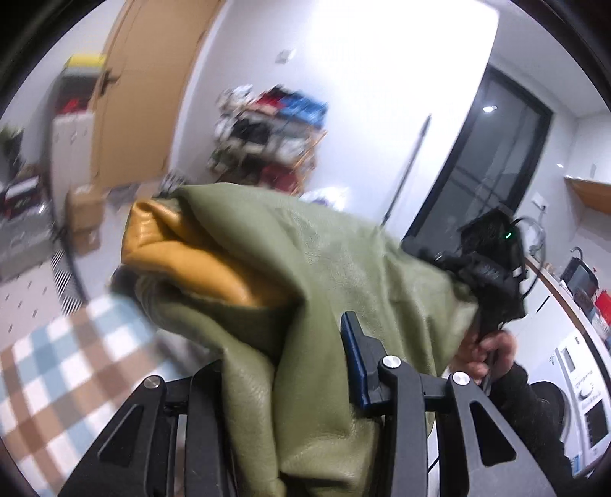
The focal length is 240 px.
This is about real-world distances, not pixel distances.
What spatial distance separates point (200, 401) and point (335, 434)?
1.86 inches

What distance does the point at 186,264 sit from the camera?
8.0 centimetres

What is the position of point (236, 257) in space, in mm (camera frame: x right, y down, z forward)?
(-27, -1, 87)

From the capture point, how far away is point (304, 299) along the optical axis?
0.268 ft

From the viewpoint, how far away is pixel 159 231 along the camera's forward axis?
8.8 centimetres

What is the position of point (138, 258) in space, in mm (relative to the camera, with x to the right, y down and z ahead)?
(-71, -1, 80)

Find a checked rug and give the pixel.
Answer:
(69, 367)

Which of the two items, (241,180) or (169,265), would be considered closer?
(169,265)

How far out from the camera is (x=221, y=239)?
87 mm

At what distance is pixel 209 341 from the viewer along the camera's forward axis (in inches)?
2.94

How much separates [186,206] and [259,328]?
62 mm

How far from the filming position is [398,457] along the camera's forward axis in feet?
0.133

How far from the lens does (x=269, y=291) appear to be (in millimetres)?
84

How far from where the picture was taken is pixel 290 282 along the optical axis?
0.082 meters

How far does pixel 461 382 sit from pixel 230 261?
0.097 metres

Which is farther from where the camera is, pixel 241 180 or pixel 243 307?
pixel 241 180

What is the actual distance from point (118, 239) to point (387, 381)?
142.6 centimetres
